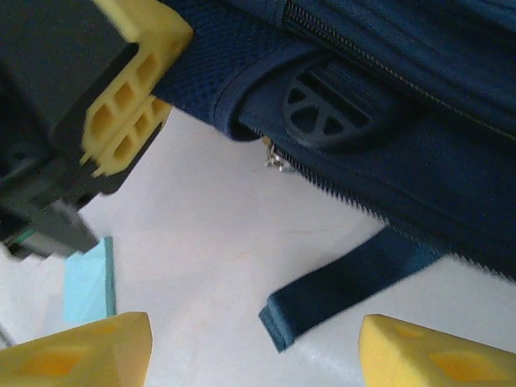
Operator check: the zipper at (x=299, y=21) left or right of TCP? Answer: right
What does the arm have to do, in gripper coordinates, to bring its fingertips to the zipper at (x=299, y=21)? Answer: right: 13 mm; up: 77 mm; forward: 52 mm
